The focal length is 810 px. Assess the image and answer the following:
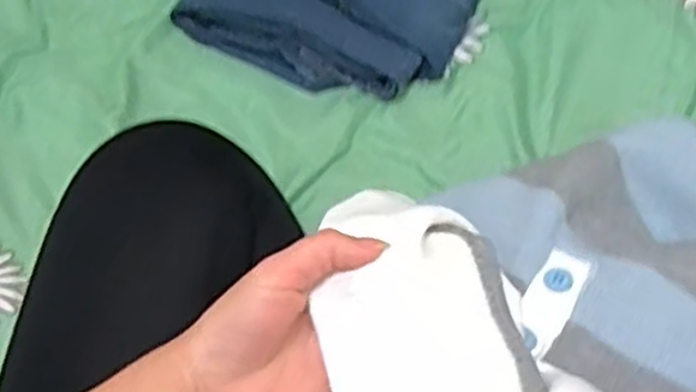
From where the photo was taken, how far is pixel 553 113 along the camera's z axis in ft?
2.072

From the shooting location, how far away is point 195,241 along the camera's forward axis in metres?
0.481

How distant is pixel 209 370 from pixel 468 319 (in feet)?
0.418

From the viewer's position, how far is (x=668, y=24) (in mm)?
673

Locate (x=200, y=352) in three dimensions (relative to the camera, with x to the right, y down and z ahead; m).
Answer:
(-0.068, 0.073, 0.376)

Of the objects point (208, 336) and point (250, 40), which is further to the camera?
point (250, 40)

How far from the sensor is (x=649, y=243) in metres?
0.505

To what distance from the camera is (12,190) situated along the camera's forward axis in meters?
0.595

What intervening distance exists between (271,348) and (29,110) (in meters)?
0.346

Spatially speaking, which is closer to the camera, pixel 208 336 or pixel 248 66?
pixel 208 336

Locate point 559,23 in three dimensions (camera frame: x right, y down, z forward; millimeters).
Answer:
(178, -145, 670)

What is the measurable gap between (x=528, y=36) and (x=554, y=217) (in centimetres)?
22.4

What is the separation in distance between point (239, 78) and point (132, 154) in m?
0.173

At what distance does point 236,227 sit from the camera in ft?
1.581

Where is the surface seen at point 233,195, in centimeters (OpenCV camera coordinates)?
(-6.7, 0.0, 48.4)

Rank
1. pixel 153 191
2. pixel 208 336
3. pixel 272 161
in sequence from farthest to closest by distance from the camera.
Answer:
pixel 272 161 > pixel 153 191 > pixel 208 336

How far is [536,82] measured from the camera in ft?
2.123

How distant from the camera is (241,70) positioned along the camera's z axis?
65.4 cm

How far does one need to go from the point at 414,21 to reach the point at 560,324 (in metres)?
0.288

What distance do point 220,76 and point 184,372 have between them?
330mm

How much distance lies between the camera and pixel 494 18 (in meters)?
0.675

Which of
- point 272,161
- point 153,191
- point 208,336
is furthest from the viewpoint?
point 272,161
